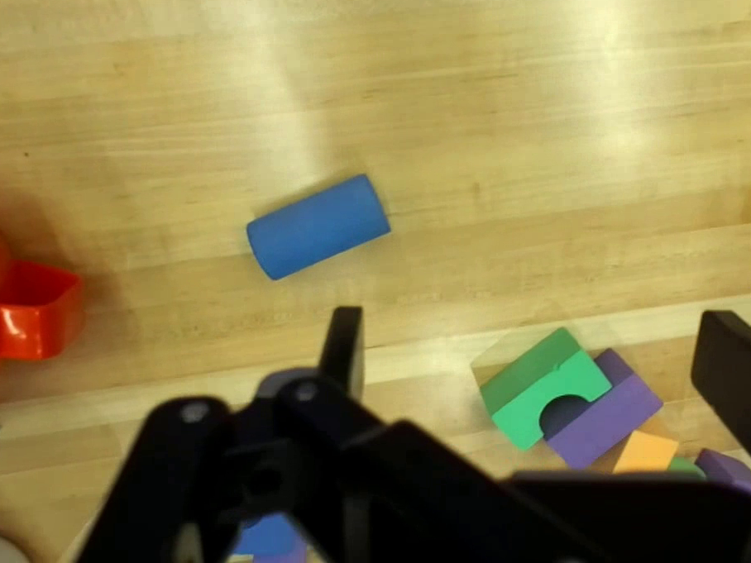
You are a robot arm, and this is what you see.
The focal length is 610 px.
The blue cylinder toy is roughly 37 mm across.
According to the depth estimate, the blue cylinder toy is 339 mm from the camera.
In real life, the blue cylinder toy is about 78 mm long.
